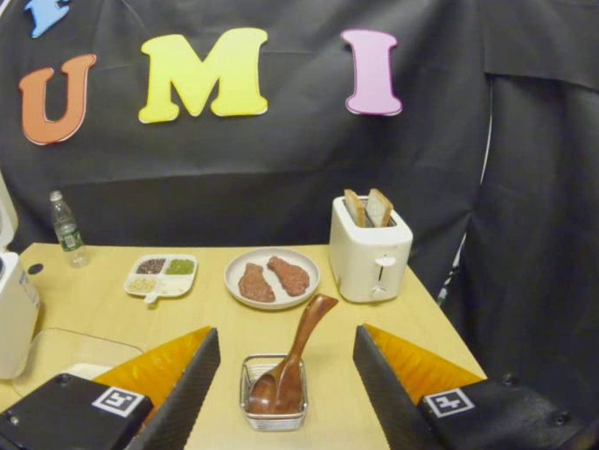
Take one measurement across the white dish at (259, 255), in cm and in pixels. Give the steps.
Real size: about 20.5 cm
Opposite edges: (224, 278), (319, 278)
Apparent size = 319 - 224 = 95 px
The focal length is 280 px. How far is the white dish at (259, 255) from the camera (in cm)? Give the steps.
Depth = focal length * real size / apparent size = 280 * 20.5 / 95 = 60.4 cm
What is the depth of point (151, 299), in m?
0.497
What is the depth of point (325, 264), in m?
0.656
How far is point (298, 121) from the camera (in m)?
0.726
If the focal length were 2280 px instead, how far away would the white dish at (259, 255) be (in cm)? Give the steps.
Depth = focal length * real size / apparent size = 2280 * 20.5 / 95 = 492.0 cm
